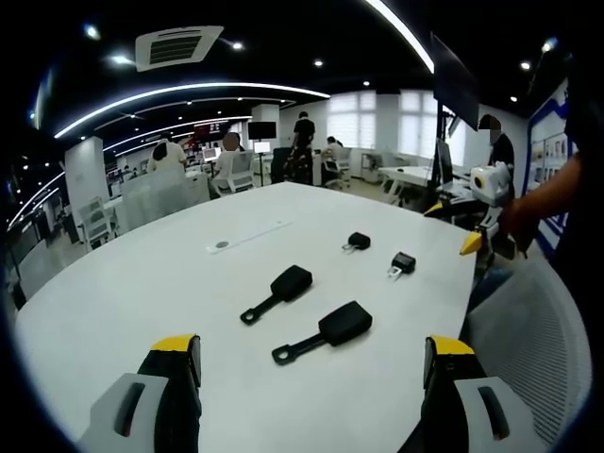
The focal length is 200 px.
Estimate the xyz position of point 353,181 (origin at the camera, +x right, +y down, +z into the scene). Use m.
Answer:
(1.000, -1.425, 4.510)

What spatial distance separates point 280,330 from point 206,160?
3.444 metres

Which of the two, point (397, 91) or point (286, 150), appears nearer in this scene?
point (286, 150)

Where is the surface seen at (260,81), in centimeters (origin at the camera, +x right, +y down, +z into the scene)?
(-118.3, -369.3, 338.3)

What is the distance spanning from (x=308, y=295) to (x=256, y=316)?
10.6 cm

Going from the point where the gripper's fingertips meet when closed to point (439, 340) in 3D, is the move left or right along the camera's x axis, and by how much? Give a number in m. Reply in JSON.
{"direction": "right", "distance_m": 0.067}

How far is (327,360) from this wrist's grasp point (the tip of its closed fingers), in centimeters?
17.3

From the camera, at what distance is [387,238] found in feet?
1.860

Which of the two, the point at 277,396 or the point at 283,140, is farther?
the point at 283,140

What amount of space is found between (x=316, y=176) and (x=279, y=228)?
139.68 inches

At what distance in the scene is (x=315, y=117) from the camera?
477.6 centimetres

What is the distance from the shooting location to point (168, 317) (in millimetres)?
299

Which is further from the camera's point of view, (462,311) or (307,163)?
(307,163)

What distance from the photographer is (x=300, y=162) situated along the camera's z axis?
9.475 ft

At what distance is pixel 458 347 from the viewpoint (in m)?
0.071

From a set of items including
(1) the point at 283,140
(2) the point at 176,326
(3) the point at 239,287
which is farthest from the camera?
(1) the point at 283,140

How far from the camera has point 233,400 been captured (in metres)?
0.184

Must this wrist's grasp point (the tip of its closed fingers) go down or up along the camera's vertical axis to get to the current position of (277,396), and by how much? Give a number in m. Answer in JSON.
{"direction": "down", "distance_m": 0.141}

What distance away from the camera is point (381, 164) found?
4114 mm

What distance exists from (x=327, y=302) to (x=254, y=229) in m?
0.392

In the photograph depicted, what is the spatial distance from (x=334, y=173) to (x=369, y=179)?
1042 millimetres

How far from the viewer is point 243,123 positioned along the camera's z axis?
17.194 feet

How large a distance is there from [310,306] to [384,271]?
192 mm

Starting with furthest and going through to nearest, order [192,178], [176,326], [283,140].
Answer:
[283,140] > [192,178] > [176,326]

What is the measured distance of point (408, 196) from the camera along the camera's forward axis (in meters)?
2.170

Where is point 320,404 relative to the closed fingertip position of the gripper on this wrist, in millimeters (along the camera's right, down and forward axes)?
(8, 144, 72)

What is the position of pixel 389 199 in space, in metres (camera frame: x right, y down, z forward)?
(0.927, -0.501, 2.207)
